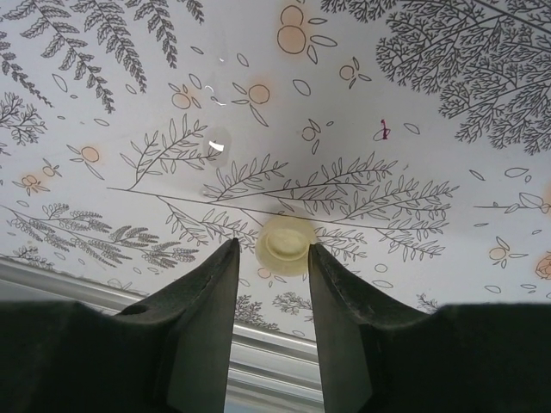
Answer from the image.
Seen from the camera, the point at (294, 62) lies at a depth of 131 mm.
Seen from the camera, the bench at (413, 103) lies at a depth of 134 mm.
Seen from the camera, the point at (83, 120) lies at a depth of 155 mm.
Seen from the camera, the point at (70, 211) lies at a depth of 183 mm.
Seen from the camera, the point at (297, 284) lies at a depth of 190 mm.
Seen from the camera, the point at (196, 280) lies at a depth of 97 mm.
The point at (532, 290) is at a depth of 173 mm.
The point at (252, 298) and the bench at (413, 103) sit about 135 mm from each other.
